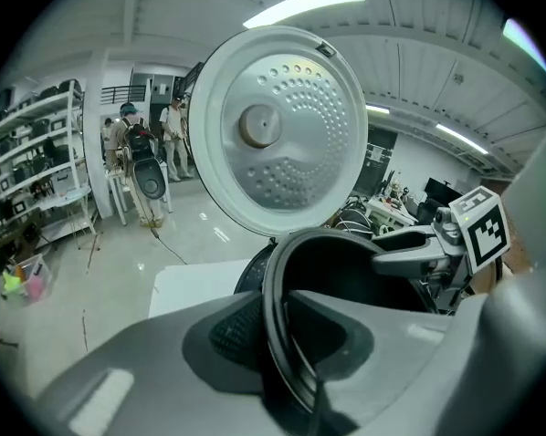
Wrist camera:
Q1. The spot at pixel 176,188 is it farther from camera than the spot at pixel 311,215?
A1. Yes

Q2. Less than 4 cm between the lens and the spot at pixel 211,117?
A2. No

Q3. If you measured from the camera, would the spot at pixel 346,184 or the spot at pixel 325,244 be closer?
A3. The spot at pixel 325,244

